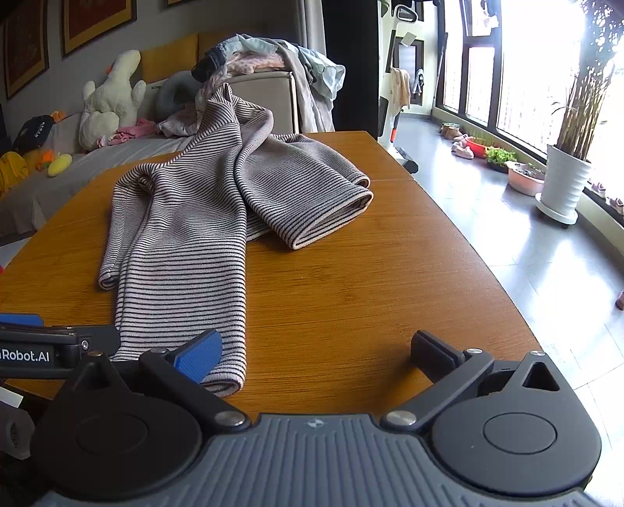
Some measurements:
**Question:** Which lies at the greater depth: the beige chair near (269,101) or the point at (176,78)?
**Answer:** The point at (176,78)

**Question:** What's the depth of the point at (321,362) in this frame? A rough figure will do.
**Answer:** 15 cm

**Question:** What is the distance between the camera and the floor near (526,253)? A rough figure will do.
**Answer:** 108 cm

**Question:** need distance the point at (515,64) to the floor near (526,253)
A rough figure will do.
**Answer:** 196 cm

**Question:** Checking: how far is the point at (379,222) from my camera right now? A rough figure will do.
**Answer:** 26 cm

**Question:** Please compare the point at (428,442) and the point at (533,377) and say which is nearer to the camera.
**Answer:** The point at (428,442)

